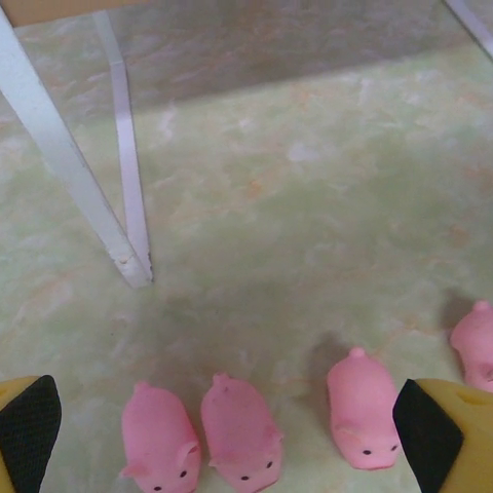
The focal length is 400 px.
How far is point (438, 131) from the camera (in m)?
0.270
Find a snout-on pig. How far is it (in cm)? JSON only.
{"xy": [160, 442], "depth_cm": 16.7}
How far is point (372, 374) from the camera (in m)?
0.175
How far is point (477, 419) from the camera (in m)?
0.068
